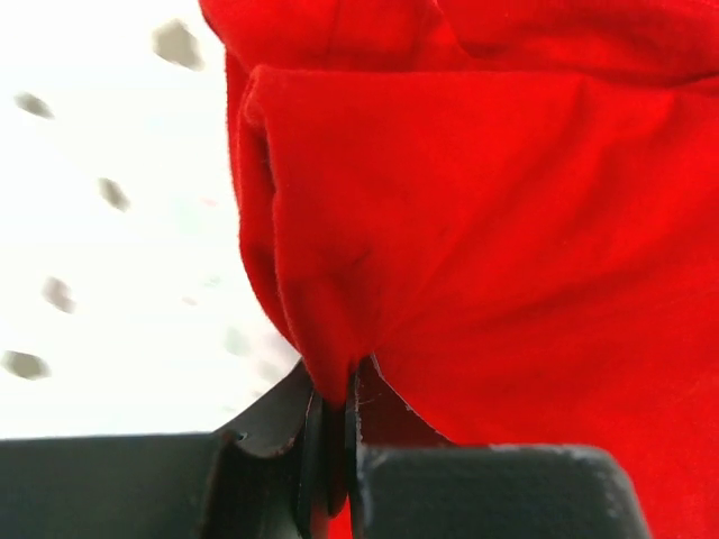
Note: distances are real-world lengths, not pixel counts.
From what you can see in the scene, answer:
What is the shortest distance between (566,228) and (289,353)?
0.382ft

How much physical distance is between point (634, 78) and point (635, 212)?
43 mm

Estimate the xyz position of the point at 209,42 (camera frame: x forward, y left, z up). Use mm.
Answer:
(145, 53, 77)

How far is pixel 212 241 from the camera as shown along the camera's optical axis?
0.550ft

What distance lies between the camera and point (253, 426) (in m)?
0.08

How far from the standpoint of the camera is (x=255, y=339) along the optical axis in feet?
0.59

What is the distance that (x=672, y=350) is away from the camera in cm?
16.1

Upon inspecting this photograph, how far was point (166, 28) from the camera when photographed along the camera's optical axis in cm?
14.4

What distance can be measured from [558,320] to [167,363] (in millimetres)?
157

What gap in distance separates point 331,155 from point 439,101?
0.04 m

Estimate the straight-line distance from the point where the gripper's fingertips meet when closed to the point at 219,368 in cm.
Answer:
6.8

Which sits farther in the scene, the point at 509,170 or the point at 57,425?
the point at 57,425

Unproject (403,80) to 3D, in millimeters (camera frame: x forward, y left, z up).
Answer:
(132, -11, 58)

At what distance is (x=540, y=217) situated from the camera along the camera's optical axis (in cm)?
14.3

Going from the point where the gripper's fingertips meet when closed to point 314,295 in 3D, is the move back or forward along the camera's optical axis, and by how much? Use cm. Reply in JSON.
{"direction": "back", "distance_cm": 2.2}

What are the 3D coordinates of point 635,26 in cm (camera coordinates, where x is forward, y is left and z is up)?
(13.4, -8.3, 7.6)

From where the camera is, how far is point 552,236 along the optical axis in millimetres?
145

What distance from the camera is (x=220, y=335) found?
0.592 feet

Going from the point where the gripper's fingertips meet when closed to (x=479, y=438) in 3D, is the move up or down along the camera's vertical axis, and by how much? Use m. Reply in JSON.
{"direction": "down", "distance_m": 0.039}

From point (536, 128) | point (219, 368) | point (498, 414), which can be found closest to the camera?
point (536, 128)

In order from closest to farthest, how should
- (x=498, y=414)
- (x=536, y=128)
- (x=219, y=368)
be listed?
(x=536, y=128)
(x=498, y=414)
(x=219, y=368)

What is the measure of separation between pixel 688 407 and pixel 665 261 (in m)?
0.06

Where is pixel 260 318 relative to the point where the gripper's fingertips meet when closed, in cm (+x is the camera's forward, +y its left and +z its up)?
(3.0, 3.5, 0.6)

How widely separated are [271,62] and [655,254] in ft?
0.46

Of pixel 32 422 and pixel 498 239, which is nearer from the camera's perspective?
pixel 498 239

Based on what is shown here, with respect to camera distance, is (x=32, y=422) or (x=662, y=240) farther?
(x=32, y=422)

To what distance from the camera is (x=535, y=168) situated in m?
0.14
